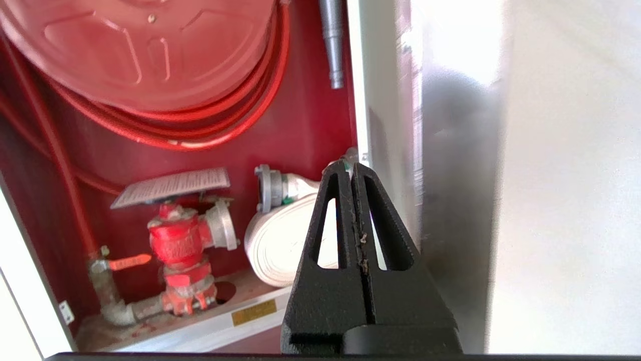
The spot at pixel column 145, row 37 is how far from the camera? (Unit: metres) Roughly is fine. 0.49 metres.
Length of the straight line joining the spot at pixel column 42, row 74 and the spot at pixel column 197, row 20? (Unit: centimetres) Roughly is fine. 27 centimetres.
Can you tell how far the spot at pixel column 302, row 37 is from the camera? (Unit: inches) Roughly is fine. 28 inches.
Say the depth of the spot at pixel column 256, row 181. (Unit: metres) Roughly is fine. 0.77 metres.
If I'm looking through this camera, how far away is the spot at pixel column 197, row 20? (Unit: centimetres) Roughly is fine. 50 centimetres.
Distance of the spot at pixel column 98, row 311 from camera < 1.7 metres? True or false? True.
